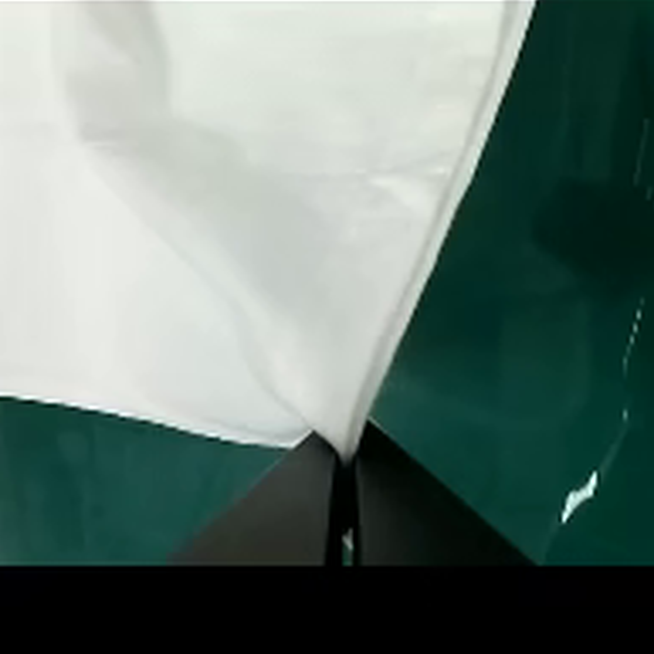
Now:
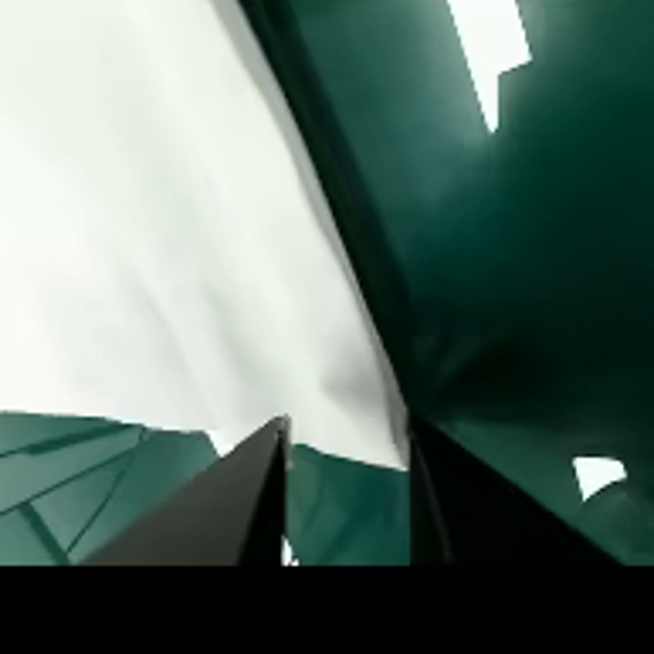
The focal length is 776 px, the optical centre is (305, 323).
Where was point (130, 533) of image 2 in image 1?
on the gripper
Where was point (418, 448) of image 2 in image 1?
on the gripper
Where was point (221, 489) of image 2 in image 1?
on the gripper
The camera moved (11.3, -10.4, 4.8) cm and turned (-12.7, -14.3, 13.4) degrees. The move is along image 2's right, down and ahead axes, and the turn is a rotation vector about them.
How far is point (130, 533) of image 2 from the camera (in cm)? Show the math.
In image 1: it moves with the camera, so can't triangulate
Depth ~ 11.0 cm
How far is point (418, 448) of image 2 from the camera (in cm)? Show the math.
In image 1: it moves with the camera, so can't triangulate
Depth ~ 15.7 cm
